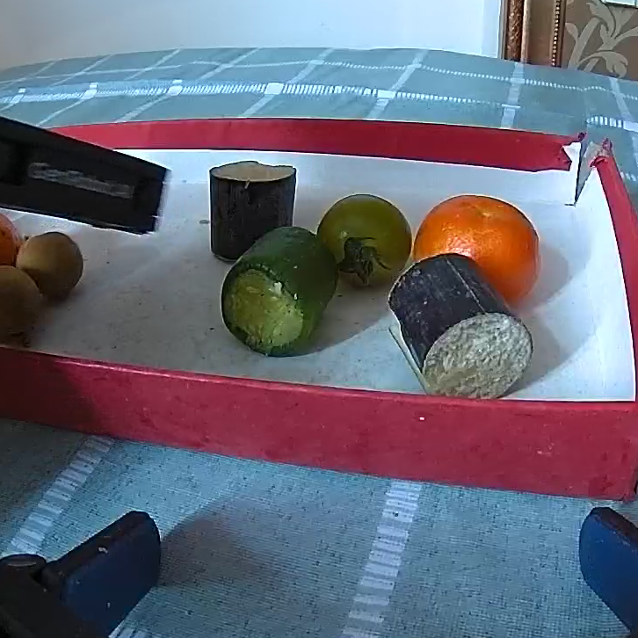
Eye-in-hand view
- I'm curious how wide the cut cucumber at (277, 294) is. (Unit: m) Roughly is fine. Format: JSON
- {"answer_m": 0.03}
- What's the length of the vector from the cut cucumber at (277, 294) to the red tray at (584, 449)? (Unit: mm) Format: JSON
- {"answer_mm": 103}
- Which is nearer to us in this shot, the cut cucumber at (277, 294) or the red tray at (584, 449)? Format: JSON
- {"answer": "red tray"}
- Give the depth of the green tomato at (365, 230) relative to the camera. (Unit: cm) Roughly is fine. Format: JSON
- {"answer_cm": 23}
